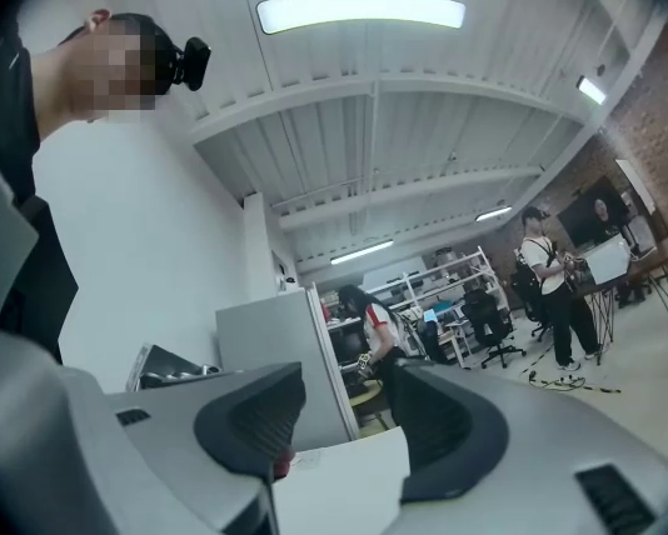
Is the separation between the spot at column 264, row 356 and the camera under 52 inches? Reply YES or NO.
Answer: YES
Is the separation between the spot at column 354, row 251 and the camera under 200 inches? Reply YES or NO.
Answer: YES
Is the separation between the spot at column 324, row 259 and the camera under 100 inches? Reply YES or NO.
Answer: NO
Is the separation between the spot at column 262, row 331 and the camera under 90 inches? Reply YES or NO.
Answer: YES
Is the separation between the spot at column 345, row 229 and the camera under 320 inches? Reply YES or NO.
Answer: YES
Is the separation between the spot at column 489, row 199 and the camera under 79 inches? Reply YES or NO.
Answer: NO
